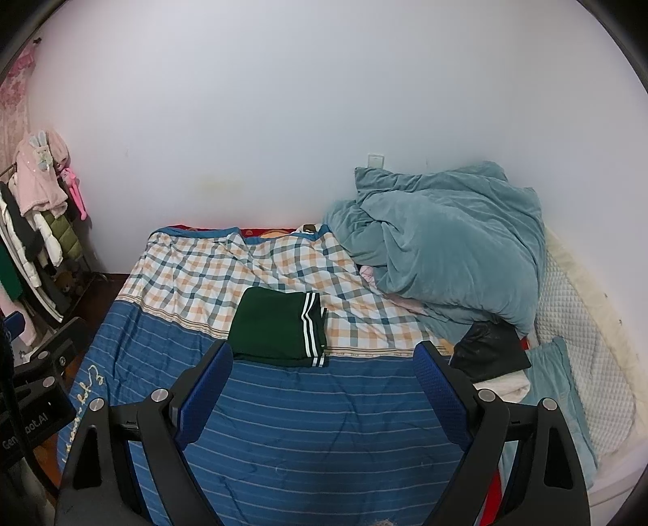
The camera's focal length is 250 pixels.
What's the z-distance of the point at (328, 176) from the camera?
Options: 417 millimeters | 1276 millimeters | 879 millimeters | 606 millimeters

1276 millimeters

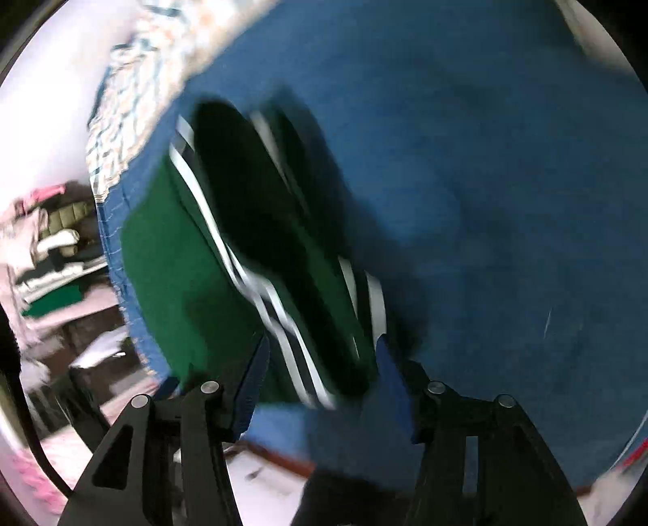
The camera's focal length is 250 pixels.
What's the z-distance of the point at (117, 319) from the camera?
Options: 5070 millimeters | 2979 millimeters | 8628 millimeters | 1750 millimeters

1750 millimeters

